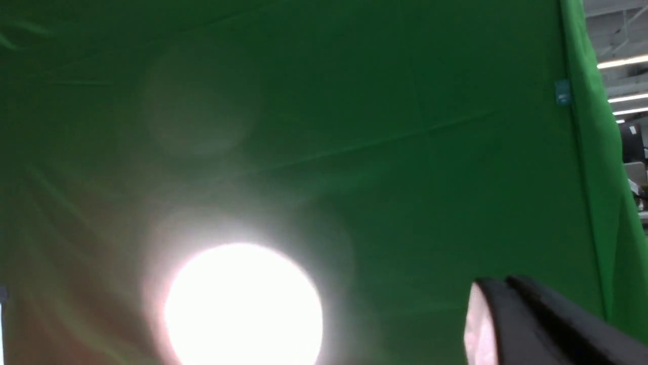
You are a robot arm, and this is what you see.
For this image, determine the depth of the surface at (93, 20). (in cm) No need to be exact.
Roughly 77 cm.

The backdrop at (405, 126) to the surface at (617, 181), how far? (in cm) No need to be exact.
Just about 26 cm.

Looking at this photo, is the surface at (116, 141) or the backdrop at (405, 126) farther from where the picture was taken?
I think the surface at (116, 141).

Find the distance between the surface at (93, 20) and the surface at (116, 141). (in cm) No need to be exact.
I get 21 cm.

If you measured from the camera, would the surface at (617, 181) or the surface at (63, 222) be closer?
The surface at (617, 181) is nearer.

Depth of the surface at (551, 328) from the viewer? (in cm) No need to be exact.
Close to 10 cm.

